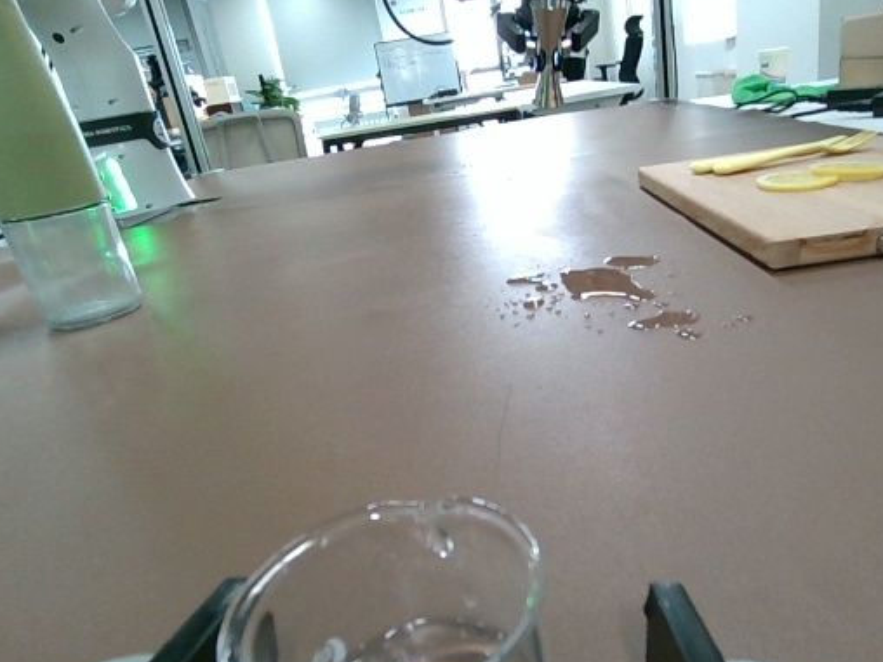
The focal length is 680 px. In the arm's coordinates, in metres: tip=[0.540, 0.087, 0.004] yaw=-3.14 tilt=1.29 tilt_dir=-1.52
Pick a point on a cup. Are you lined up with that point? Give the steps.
Cup: pixel (379, 643)
Going straight down, the gripper lands at: (466, 617)
Gap right in the picture ≈ -0.021 m
Gap up in the picture ≈ -0.006 m
Picture right, in the arm's axes = (cos(yaw), sin(yaw)) = (cos(-3.14), sin(-3.14)) = (-1.000, -0.002)
Picture up, in the arm's axes = (-sin(yaw), cos(yaw)) = (0.002, -1.000)
Move = gap right * picture right + gap up * picture up = -0.021 * (-1.000, -0.002) + (-0.006) * (0.002, -1.000) = (0.021, 0.006) m
New position = tip + move = (0.540, 0.087) + (0.021, 0.006) = (0.561, 0.093) m
Distance to move = sqrt(0.021^2 + 0.006^2) = 0.022 m
Lined up (within 0.02 m)? 0.022 >= 0.02, so no
